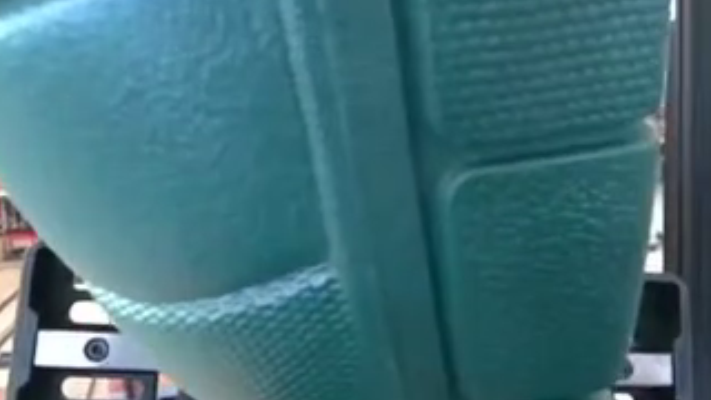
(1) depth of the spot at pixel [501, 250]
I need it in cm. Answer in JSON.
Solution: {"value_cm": 6.1}
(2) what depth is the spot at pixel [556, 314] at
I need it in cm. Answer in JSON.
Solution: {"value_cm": 6.5}
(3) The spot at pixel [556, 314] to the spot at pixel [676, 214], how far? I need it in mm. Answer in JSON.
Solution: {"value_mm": 594}
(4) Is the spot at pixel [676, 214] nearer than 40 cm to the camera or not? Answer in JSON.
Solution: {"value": false}
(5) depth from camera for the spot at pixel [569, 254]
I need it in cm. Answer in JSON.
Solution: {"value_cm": 6.2}
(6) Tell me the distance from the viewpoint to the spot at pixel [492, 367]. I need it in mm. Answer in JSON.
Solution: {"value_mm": 66}
